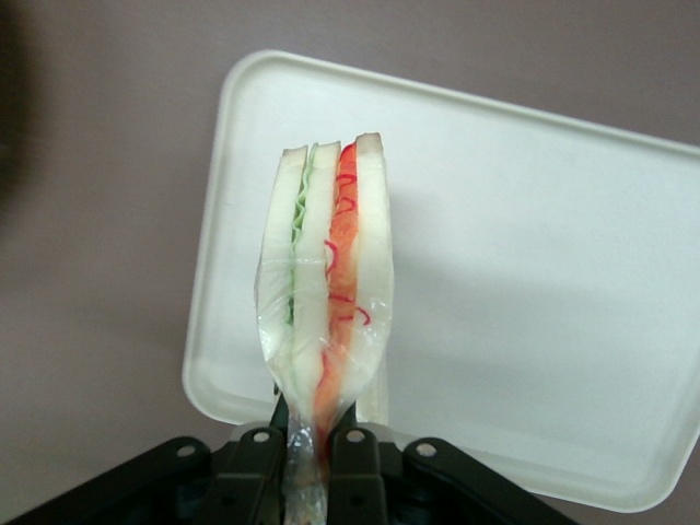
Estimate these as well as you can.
Q: Camera-to-spot at pixel column 359, row 264 range? Roughly is fine.
A: 0.14 m
Q: I need to know which is nearer the camera, the spot at pixel column 654, row 439 or the spot at pixel column 170, row 16.
A: the spot at pixel column 170, row 16
Q: Could you work out the distance between the spot at pixel column 654, row 439 and the spot at pixel column 537, row 276? Roughly is fine.
A: 0.16 m
Q: What distance separates the spot at pixel column 658, row 107 from the camera? Roughly is fine.
A: 0.27 m
